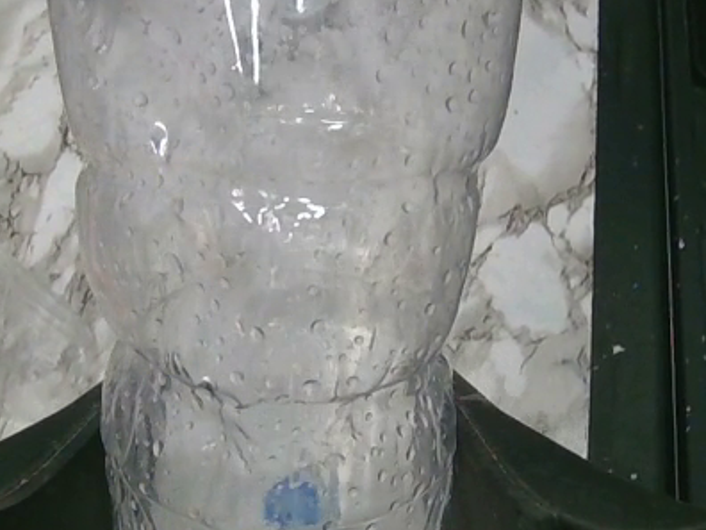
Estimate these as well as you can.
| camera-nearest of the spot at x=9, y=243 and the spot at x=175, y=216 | The spot at x=175, y=216 |
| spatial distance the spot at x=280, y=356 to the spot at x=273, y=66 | 31 millimetres |
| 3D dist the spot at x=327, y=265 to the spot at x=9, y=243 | 362 millimetres |
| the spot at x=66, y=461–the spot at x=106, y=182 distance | 38 millimetres |
